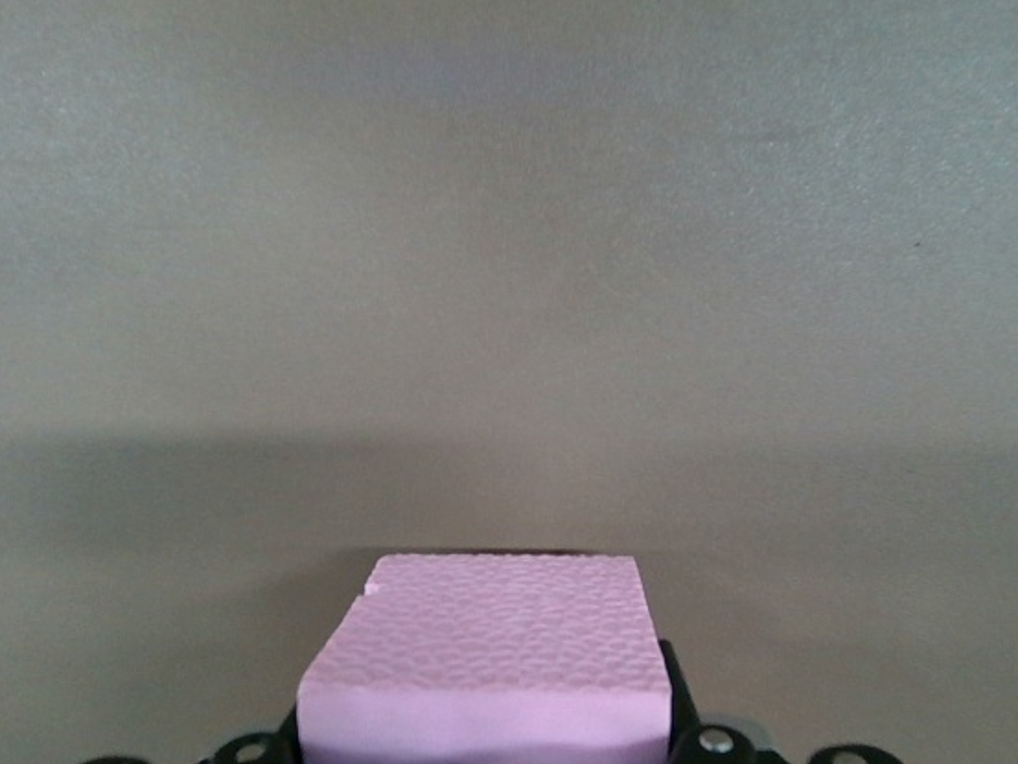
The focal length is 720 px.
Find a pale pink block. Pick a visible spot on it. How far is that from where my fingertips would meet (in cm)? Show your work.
Where the fingertips would meet: at (504, 669), depth ≈ 16.4 cm
Pale pink block: at (483, 706), depth ≈ 10.9 cm
Ahead = object depth − fingertip depth = 10.9 − 16.4 = -5.5 cm
Right of the fingertips ≈ 0.0 cm
Down from the fingertips ≈ -1.4 cm
Total distance = √(ahead² + right² + down²) = √((-5.5)² + 0.0² + (-1.4)²) = 5.7 cm
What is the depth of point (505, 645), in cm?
12.4
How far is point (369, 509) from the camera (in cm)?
19.1
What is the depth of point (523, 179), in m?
0.178
